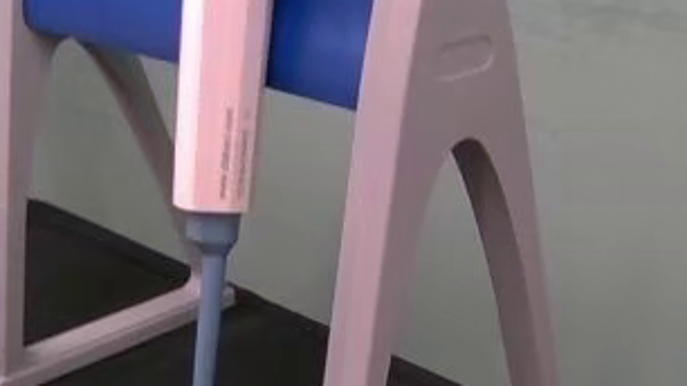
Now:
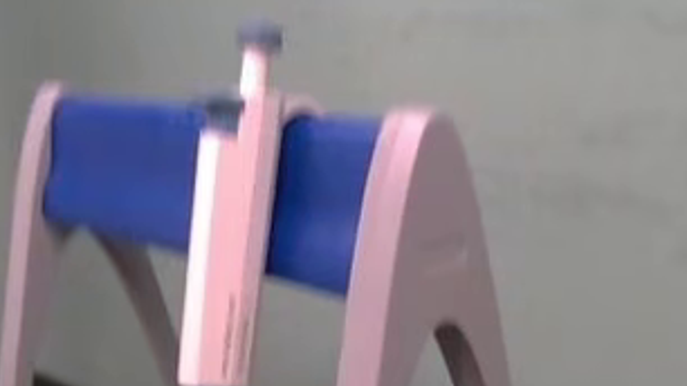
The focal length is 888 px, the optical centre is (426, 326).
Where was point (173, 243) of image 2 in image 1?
[167, 54]
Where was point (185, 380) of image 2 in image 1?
[180, 201]
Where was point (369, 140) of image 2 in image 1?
out of view
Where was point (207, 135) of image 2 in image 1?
out of view
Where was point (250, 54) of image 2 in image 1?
out of view
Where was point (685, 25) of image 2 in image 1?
out of view
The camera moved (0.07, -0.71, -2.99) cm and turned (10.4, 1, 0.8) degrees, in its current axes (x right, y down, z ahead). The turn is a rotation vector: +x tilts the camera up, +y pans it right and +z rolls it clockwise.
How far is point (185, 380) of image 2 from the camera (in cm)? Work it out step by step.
Same point in image 1: (180, 201)
Lens distortion: small
Without the rotation = (180, 201) rotated by (-10.4, -1, -0.8) degrees = (165, 366)
Parallax in x = 165 − 185 = -20 px
Pixels from centre = 165 − 426 = -261 px
Depth = (focal length × move right − pixels from centre × move ahead) ÷ parallax = (888 × 0.07 − (-261) × (-2.99)) ÷ (-20) = (62.16 − 780.39) ÷ (-20) = -718.23 ÷ (-20) = 35.9 cm
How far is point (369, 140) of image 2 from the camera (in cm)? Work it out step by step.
Same point in image 1: out of view, so can't triangulate
Depth by eye ≈ 33.2 cm
